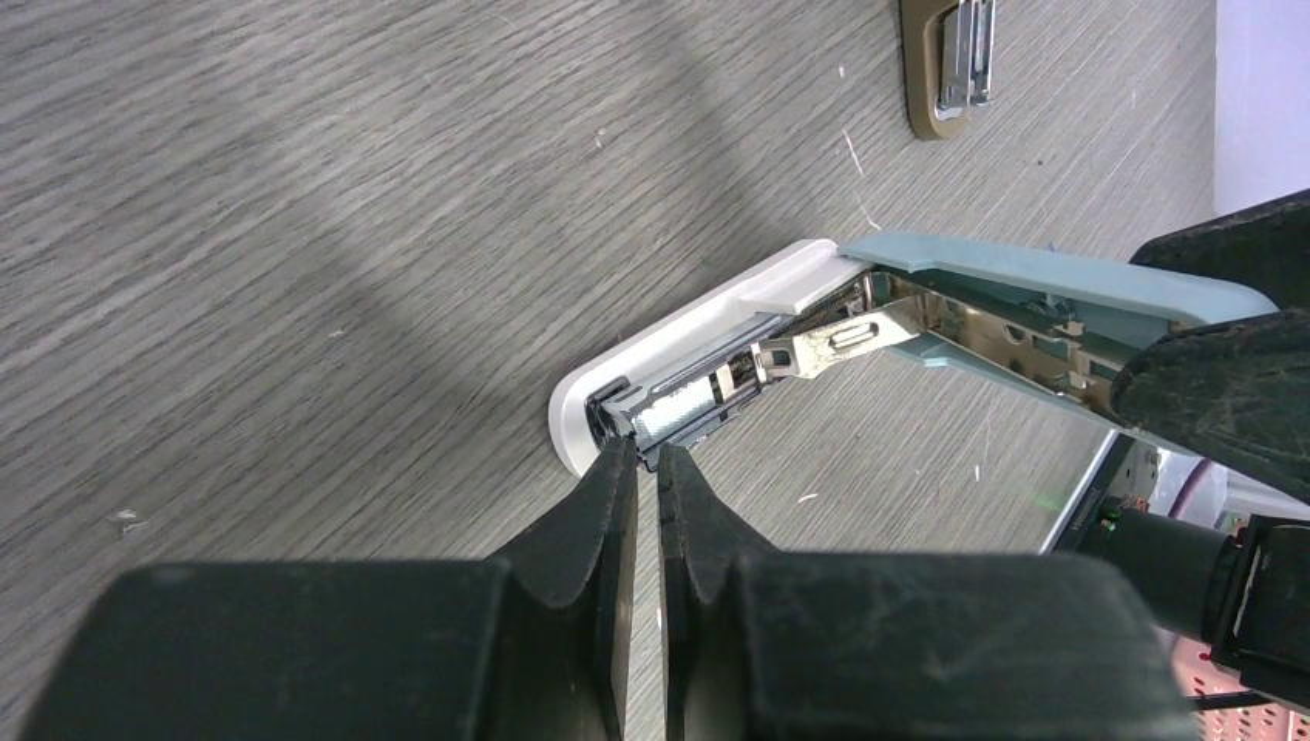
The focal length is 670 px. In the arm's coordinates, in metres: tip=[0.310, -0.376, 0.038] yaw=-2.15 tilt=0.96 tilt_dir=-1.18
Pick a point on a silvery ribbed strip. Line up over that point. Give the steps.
Silvery ribbed strip: at (691, 405)
Where the gripper would land: (590, 438)
Offset right in the image ≈ 0.012 m
Offset up in the image ≈ 0.010 m
Image right, in the arm's axes = (cos(yaw), sin(yaw)) = (cos(-2.15), sin(-2.15)) = (-0.547, -0.837)
Image up, in the arm's axes = (-sin(yaw), cos(yaw)) = (0.837, -0.547)
Move = offset right × image right + offset up × image up = 0.012 × (-0.547, -0.837) + 0.010 × (0.837, -0.547) = (0.002, -0.016) m
New position = tip + move = (0.310, -0.376) + (0.002, -0.016) = (0.312, -0.392) m
Distance to move = √(0.002² + (-0.016)²) = 0.016 m
Already lined up (within 0.02 m)? 0.016 < 0.02, so yes
